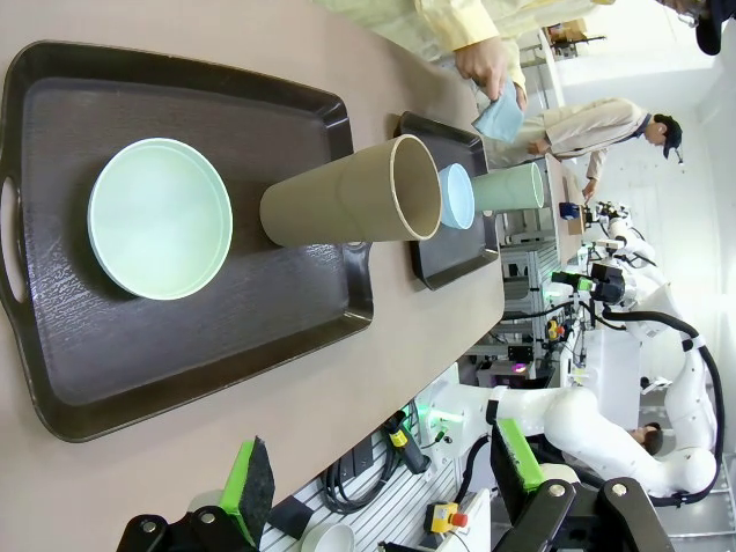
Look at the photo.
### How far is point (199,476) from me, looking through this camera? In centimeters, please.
Approx. 33.2 centimeters

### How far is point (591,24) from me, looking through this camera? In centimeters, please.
Approx. 325.7 centimeters

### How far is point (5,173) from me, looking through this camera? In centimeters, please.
Approx. 20.0 centimeters

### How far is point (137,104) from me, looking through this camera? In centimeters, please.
Approx. 29.1 centimeters

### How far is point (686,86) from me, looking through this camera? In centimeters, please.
Approx. 286.3 centimeters

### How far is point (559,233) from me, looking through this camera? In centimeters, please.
Approx. 217.2 centimeters

